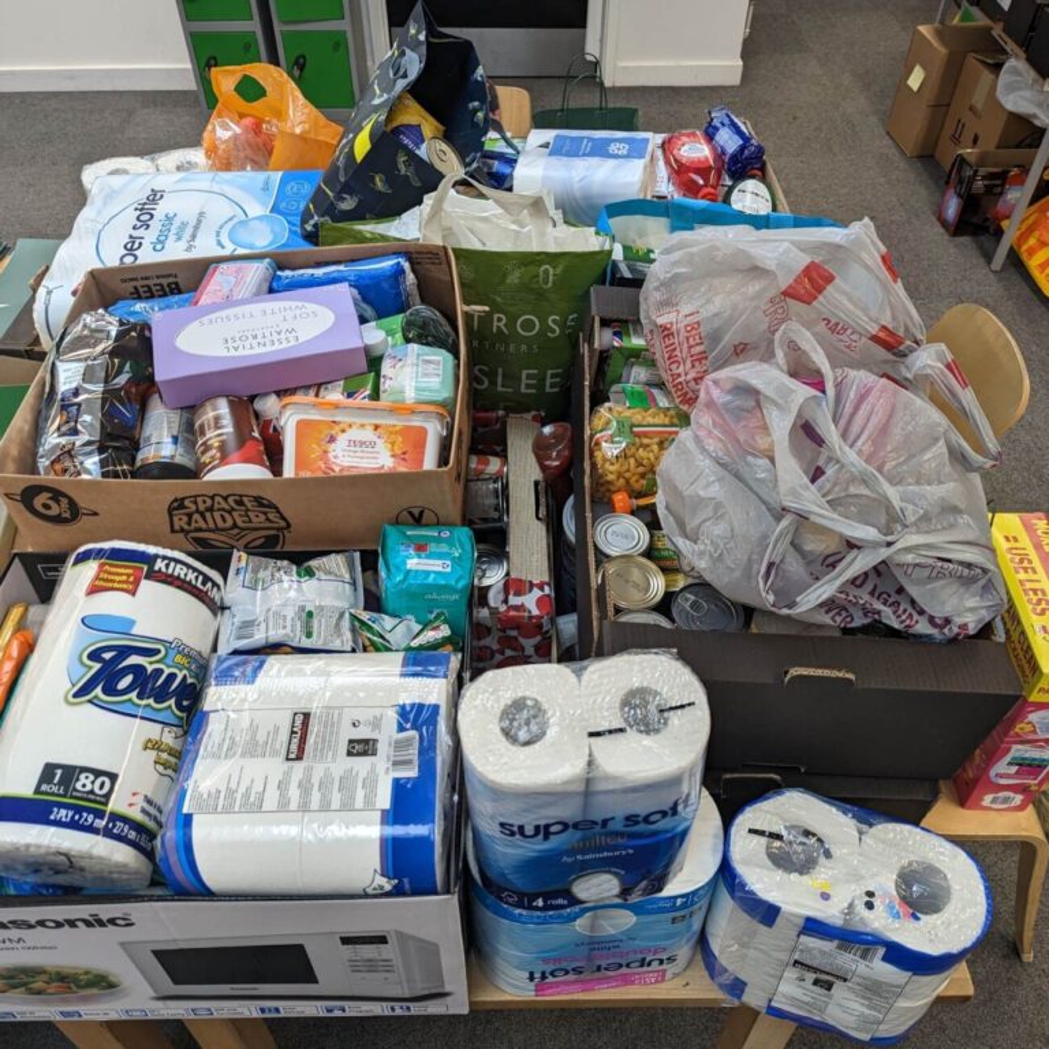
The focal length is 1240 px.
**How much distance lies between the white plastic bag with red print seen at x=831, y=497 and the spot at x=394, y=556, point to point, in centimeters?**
I get 44 centimeters.

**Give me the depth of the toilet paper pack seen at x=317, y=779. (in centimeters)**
It's about 103 centimeters away.

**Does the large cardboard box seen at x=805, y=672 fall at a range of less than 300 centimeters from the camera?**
Yes

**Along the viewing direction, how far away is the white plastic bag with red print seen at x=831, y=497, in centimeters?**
About 115 centimeters from the camera.

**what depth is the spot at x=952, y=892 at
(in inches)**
The depth is 42 inches.

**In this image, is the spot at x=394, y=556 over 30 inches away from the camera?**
Yes

